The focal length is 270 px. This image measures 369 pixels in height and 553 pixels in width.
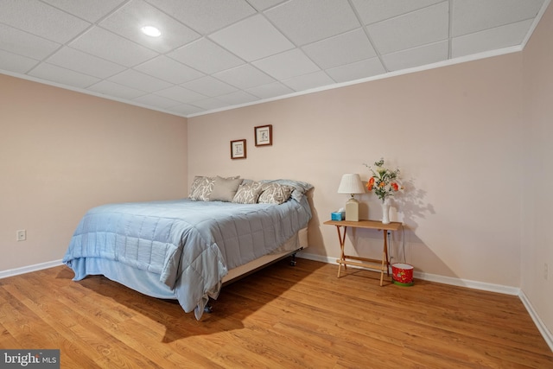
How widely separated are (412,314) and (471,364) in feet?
1.84

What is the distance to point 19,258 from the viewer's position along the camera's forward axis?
3047 millimetres

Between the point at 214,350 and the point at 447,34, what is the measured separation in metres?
2.99

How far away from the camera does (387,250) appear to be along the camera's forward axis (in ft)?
9.98

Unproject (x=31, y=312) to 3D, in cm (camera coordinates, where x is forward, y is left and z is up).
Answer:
(213, 196, -102)

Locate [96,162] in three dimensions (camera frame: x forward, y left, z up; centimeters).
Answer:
(369, 249, 30)

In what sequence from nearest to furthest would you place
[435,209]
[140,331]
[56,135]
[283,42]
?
[140,331] → [283,42] → [435,209] → [56,135]

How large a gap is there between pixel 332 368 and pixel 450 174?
222cm

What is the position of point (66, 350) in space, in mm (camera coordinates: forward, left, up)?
(1666, 1309, -1037)

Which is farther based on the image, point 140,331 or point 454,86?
point 454,86

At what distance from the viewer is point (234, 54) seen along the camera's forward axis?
102 inches

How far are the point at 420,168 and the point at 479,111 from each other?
2.44 feet

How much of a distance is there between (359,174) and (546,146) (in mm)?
1610

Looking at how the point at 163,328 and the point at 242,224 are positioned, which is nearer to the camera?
the point at 163,328

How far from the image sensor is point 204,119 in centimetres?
473

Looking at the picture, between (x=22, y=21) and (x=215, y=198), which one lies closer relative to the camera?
(x=22, y=21)

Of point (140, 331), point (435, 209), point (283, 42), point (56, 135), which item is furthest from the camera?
point (56, 135)

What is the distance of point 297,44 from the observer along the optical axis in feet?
7.88

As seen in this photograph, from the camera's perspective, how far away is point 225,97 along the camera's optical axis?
3883 mm

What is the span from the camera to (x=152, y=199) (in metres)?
4.38

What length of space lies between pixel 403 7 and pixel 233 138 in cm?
299

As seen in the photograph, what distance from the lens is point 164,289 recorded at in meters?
2.11

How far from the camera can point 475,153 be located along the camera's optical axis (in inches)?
103
